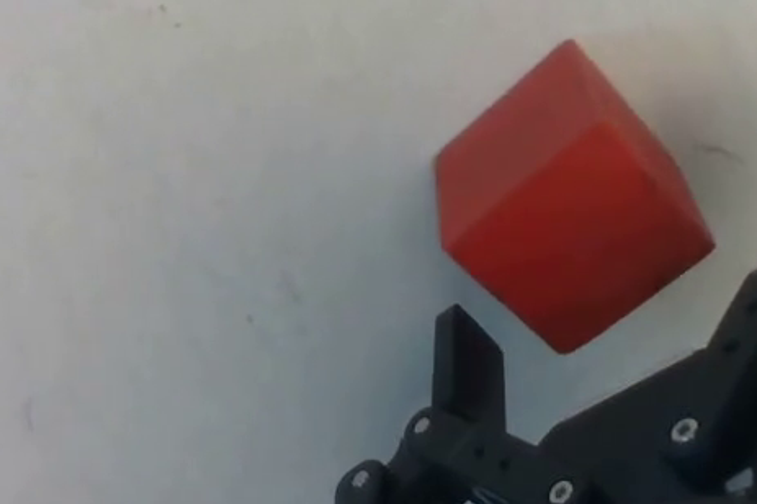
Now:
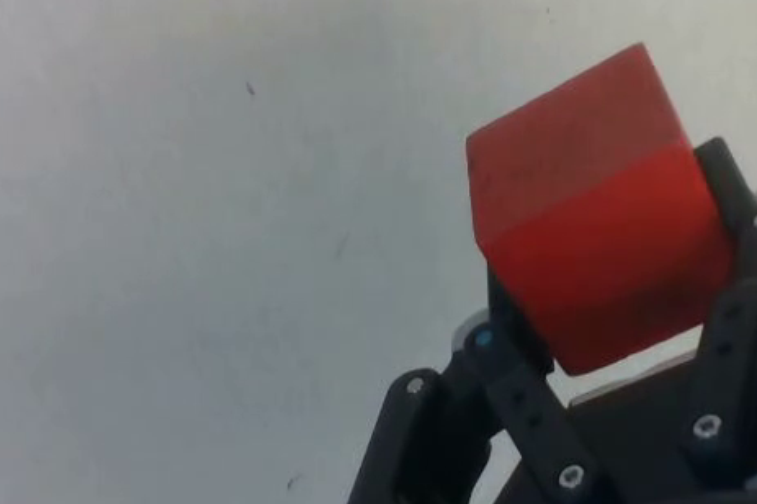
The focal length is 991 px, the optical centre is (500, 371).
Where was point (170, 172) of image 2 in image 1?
out of view
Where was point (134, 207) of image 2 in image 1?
out of view
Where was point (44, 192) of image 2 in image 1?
out of view
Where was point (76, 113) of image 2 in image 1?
out of view
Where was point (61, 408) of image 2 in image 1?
out of view
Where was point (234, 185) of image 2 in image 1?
out of view
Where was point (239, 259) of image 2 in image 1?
out of view
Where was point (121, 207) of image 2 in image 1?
out of view
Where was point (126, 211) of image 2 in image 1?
out of view
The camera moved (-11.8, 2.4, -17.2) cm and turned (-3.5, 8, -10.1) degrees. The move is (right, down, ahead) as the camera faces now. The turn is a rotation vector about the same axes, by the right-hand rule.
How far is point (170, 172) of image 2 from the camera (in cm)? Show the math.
Same point in image 1: out of view, so can't triangulate
Depth by eye ≈ 43.5 cm
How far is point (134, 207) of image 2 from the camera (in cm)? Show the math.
Same point in image 1: out of view, so can't triangulate
Depth by eye ≈ 44.6 cm
